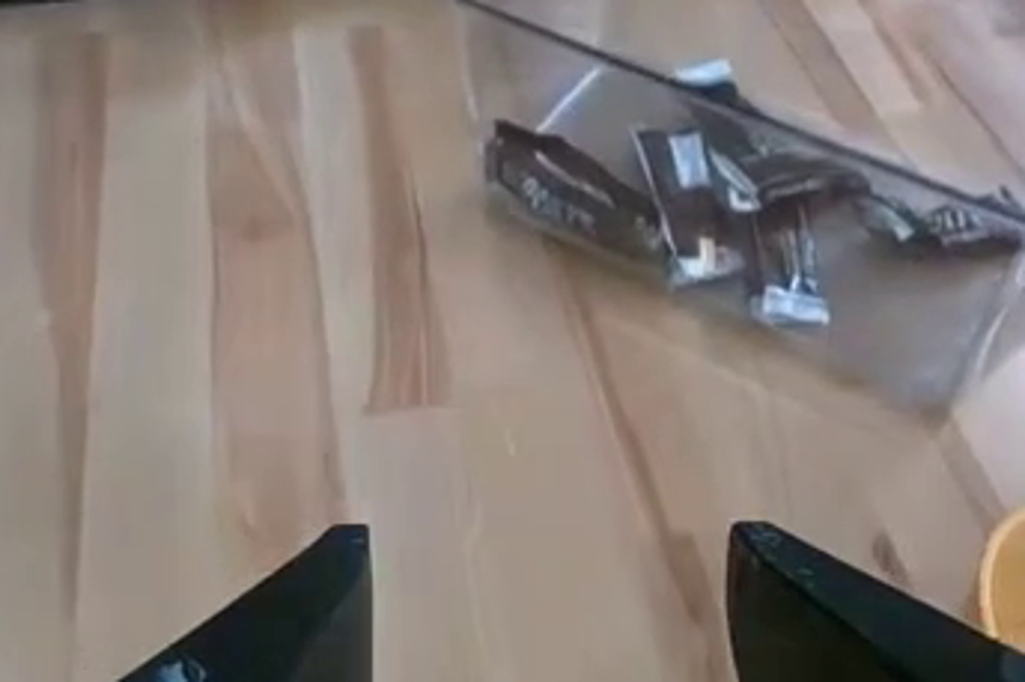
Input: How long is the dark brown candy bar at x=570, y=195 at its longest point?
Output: 0.081 m
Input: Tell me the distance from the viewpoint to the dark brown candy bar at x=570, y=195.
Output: 0.380 m
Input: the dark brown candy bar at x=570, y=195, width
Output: 0.031 m
